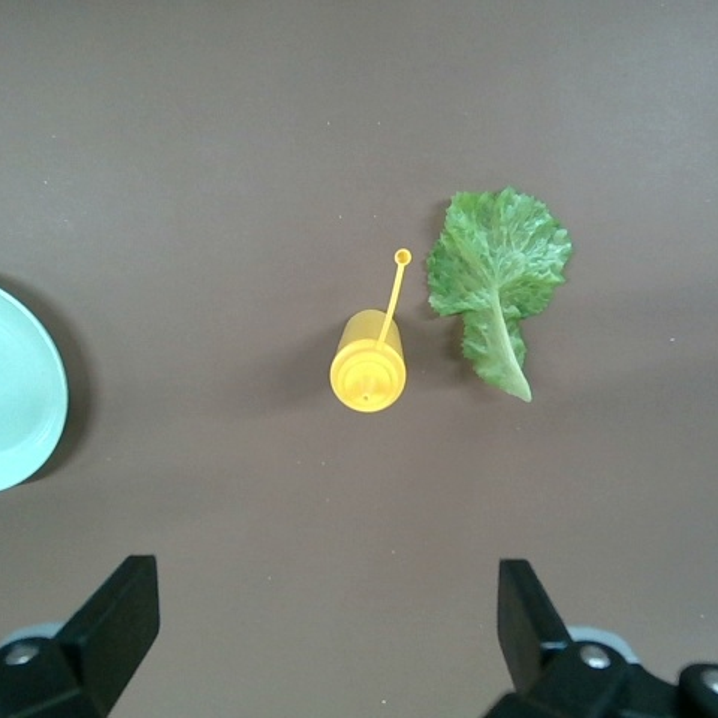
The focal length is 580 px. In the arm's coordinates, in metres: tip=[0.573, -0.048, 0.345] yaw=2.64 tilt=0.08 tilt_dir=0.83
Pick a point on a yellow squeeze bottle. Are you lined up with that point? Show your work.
Yellow squeeze bottle: at (370, 374)
Going straight down, the gripper lands at: (356, 398)
Error right in the picture ≈ 0.009 m
Error up in the picture ≈ 0.015 m
Picture right, in the arm's axes = (cos(yaw), sin(yaw)) = (cos(2.64), sin(2.64)) = (-0.877, 0.481)
Picture up, in the arm's axes = (-sin(yaw), cos(yaw)) = (-0.481, -0.877)
Move = error right * picture right + error up * picture up = 0.009 * (-0.877, 0.481) + 0.015 * (-0.481, -0.877) = (-0.015, -0.009) m
Target = tip + move = (0.573, -0.048) + (-0.015, -0.009) = (0.558, -0.057) m
Length of the move = sqrt((-0.015)^2 + (-0.009)^2) = 0.017 m
Lined up (within 0.02 m)? 0.017 < 0.02, so yes
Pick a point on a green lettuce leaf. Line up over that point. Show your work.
Green lettuce leaf: at (498, 258)
Going straight down, the gripper lands at: (356, 398)
Error right in the picture ≈ 0.112 m
Error up in the picture ≈ 0.081 m
Picture right, in the arm's axes = (cos(yaw), sin(yaw)) = (cos(2.64), sin(2.64)) = (-0.877, 0.481)
Picture up, in the arm's axes = (-sin(yaw), cos(yaw)) = (-0.481, -0.877)
Move = error right * picture right + error up * picture up = 0.112 * (-0.877, 0.481) + 0.081 * (-0.481, -0.877) = (-0.137, -0.017) m
Target = tip + move = (0.573, -0.048) + (-0.137, -0.017) = (0.436, -0.065) m
Length of the move = sqrt((-0.137)^2 + (-0.017)^2) = 0.138 m
Lined up already (within 0.02 m)? 0.138 >= 0.02, so no
